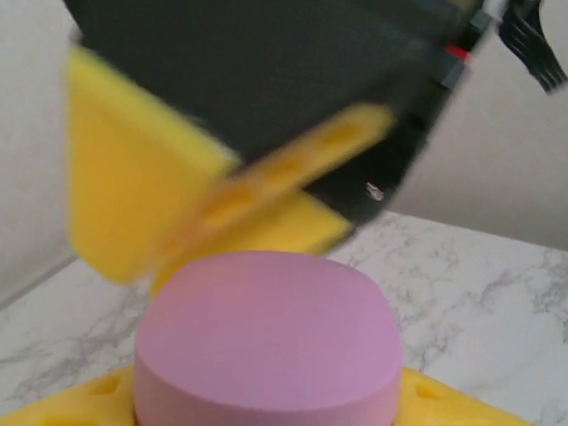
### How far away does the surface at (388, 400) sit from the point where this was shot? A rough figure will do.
Roughly 7 cm

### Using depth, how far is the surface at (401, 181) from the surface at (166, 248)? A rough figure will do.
Roughly 9 cm

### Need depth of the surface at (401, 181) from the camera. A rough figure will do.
Roughly 15 cm

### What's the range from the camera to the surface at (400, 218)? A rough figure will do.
Roughly 74 cm

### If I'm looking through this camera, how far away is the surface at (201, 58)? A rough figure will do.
Roughly 8 cm

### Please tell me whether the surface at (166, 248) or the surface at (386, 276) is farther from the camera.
The surface at (386, 276)

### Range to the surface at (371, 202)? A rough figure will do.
Roughly 16 cm

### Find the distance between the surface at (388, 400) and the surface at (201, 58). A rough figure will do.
Roughly 6 cm

